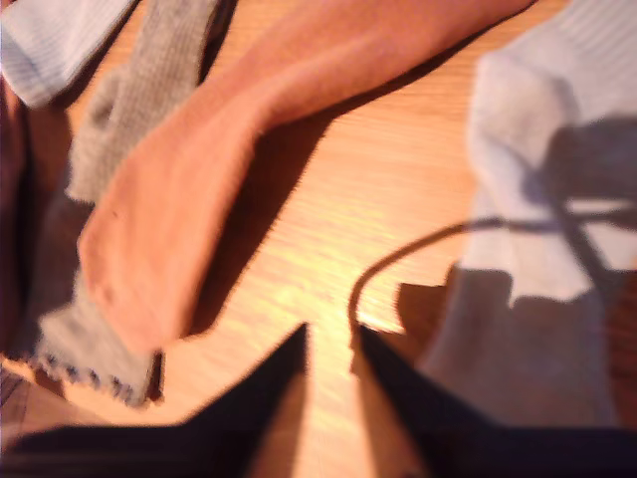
(1) What's the range from the camera to the spot at pixel <427, 454>? Roughly is fine. Spell it out.
Solution: Seven centimetres.
(2) How far is the spot at pixel <429, 294> from where the picture was taken? Roughly is fine. Spell it out.
Solution: Seventeen centimetres.
(3) Tell me the distance from the viewpoint to the spot at pixel <555, 20>. Roughly is fine. Spell it out.
Solution: Sixteen centimetres.
(4) Distance of the spot at pixel <86, 210> from the lens? Roughly is fine. Spell it out.
Solution: Twenty-four centimetres.
(5) the depth at the spot at pixel <589, 66>? Roughly is fine. Spell it out.
Solution: Fifteen centimetres.
(6) What depth would a depth sensor at the camera report for the spot at pixel <231, 96>? Roughly is fine. Spell it out.
Solution: Nineteen centimetres.
(7) distance camera the spot at pixel <106, 122>
Roughly is fine. Spell it out.
Solution: Twenty-three centimetres.
